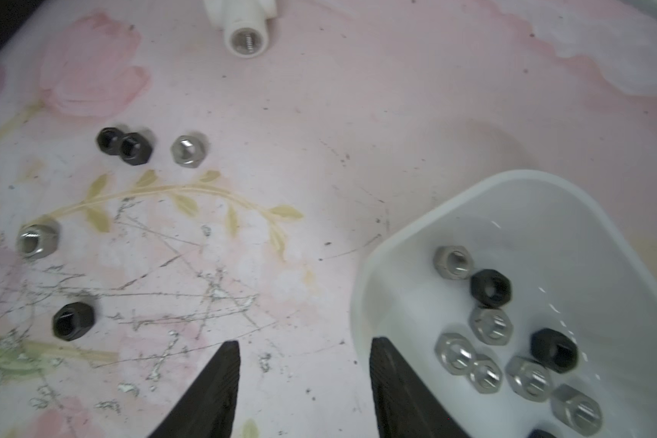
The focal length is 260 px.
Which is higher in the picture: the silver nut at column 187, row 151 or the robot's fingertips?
the silver nut at column 187, row 151
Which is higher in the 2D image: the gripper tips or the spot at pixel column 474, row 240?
the spot at pixel column 474, row 240
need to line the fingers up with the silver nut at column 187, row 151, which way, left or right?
left
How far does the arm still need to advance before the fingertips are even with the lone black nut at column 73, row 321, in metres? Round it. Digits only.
0.08
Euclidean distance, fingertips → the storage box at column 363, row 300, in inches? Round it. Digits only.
5
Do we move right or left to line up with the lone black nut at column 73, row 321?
left
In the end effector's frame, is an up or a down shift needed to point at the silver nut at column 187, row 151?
up
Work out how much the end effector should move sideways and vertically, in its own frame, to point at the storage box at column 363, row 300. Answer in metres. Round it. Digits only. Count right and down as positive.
(0.05, 0.07)
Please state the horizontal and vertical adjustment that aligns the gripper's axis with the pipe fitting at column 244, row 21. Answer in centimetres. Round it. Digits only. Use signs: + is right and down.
(-5, -12)
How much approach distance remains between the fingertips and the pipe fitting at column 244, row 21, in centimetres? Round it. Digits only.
21
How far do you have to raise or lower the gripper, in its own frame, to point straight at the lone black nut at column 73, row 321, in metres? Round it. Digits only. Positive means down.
0.08
